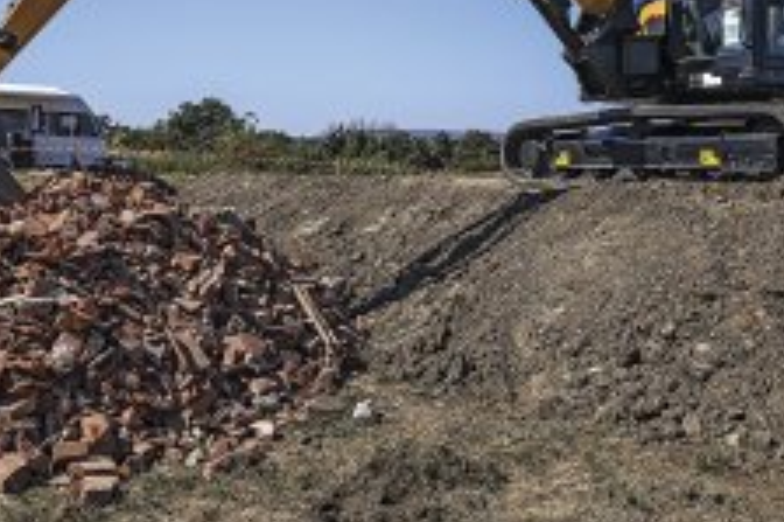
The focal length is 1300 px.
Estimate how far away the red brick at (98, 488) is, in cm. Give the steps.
Opposite edges: (68, 488), (120, 488)
Real size ~ 25.8 cm
Size in the image = 120 - 68 = 52 px
Distance = focal length * real size / size in the image = 1300 * 25.8 / 52 = 645.0 cm
